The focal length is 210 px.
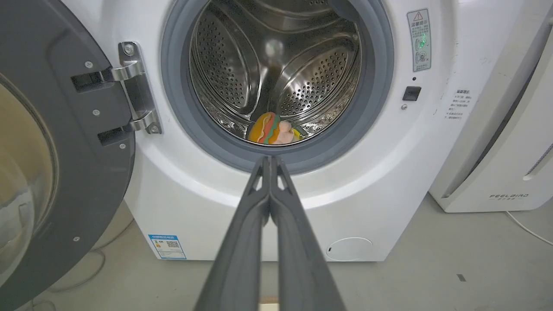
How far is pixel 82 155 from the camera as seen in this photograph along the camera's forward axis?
0.883ft

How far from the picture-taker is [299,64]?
0.660m

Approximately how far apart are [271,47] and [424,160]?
0.504 meters

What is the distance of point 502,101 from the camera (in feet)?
1.700

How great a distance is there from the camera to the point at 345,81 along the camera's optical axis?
68.2 cm

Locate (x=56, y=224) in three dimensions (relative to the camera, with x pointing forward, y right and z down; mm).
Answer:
(278, -297, 103)

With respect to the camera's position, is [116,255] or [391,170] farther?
[116,255]

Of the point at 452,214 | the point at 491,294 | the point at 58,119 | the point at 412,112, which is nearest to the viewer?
the point at 58,119

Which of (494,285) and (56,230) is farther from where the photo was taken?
(494,285)

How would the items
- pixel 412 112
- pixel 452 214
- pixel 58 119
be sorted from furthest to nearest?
1. pixel 452 214
2. pixel 412 112
3. pixel 58 119

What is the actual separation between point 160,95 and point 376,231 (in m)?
0.520

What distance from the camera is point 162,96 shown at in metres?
0.329

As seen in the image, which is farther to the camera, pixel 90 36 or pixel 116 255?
pixel 116 255

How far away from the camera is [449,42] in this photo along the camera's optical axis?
0.882 feet

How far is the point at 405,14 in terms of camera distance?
0.866 feet

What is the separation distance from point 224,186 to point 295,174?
0.148 metres

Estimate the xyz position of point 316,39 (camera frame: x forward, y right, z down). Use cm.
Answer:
(61.6, 12.6, -32.5)

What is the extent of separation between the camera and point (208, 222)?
1.522 ft

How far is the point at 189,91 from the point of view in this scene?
1.166 ft

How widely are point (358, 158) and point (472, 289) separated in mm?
531

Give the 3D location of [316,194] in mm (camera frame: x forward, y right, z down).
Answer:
(438, 89, 93)

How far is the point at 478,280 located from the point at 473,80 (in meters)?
0.594

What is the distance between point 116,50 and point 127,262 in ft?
1.889
